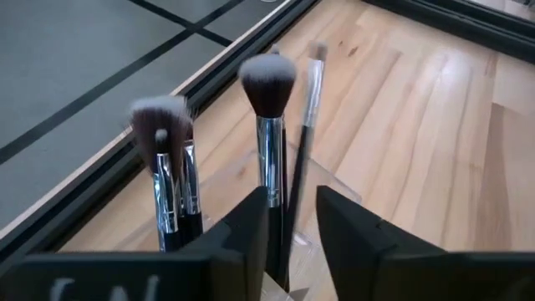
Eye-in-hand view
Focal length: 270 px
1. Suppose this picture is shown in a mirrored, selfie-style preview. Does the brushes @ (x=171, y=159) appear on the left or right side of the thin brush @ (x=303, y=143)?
right
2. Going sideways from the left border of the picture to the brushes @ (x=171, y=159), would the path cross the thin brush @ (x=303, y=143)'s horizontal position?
no
